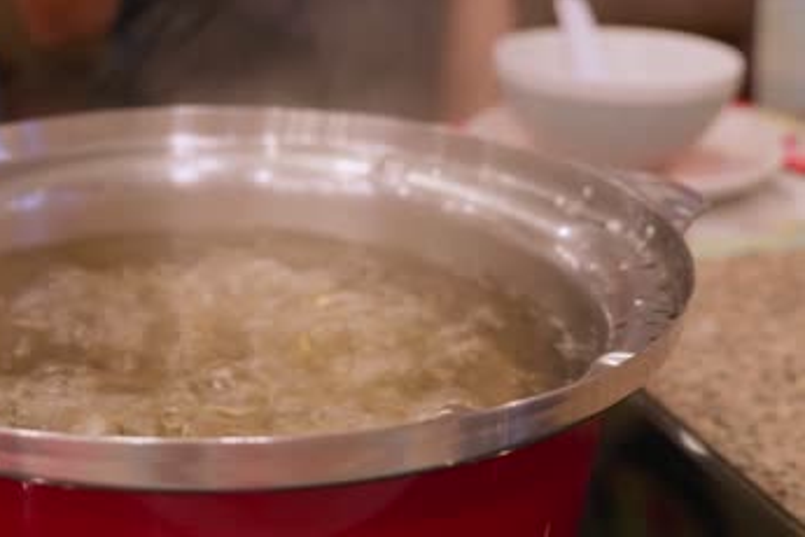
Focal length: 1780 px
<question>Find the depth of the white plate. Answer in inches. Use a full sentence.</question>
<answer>The estimated depth of the white plate from the camera is 33 inches.</answer>
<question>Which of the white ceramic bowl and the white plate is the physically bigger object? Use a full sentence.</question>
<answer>Taking the white ceramic bowl and the white plate at their real sizes, the bigger is the white plate.</answer>
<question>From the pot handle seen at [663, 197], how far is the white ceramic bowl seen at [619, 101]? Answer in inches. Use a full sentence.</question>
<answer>The actual distance between the pot handle seen at [663, 197] and the white ceramic bowl seen at [619, 101] is close to 7 inches.</answer>
